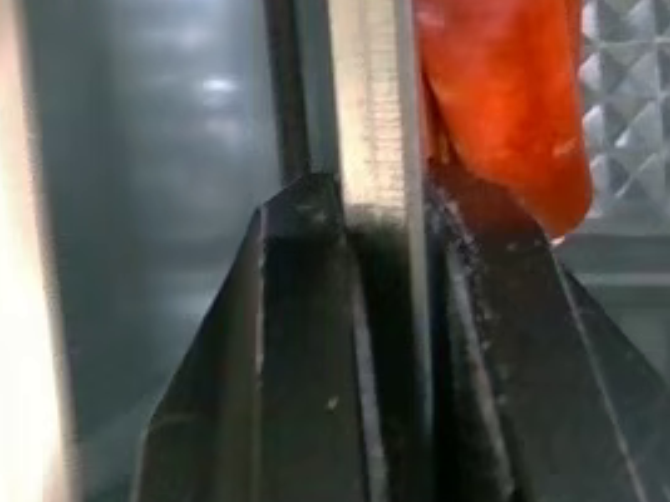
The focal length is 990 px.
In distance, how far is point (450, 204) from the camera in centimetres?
8.0

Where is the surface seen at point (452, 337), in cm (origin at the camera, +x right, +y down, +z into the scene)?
(0.8, 0.6, 7.2)

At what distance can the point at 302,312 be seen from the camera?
0.228 feet

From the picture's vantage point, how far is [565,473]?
2.47 inches

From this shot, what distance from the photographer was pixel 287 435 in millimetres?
62

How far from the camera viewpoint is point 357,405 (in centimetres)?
6.5

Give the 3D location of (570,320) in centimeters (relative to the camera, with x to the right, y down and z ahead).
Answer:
(1.6, 0.5, 7.1)

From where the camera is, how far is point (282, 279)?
2.85 inches

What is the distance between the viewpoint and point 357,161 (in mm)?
75

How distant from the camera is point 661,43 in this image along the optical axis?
0.993 ft

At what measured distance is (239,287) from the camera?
0.249 feet

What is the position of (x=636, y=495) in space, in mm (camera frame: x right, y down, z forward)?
(18, 14, 62)
